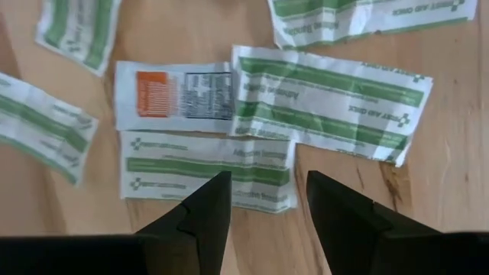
does the gripper need to shift left to line up with the wider green strip at x=328, y=100
Write 1 for yes and 0 for no. 0
What's the along-axis gap between the gripper tips and the wider green strip at x=328, y=100? Report lengths in centimeters. About 1 centimeter along the axis.
In image terms, is the green-and-white strip at x=207, y=172 left of the end effector? Write 1 for yes and 0 for no. 1
How far is the wider green strip at x=328, y=100 from the tool's pointing line, up or down, in the wrist camera image? Report lengths in centimeters. Roughly 3 centimeters up.
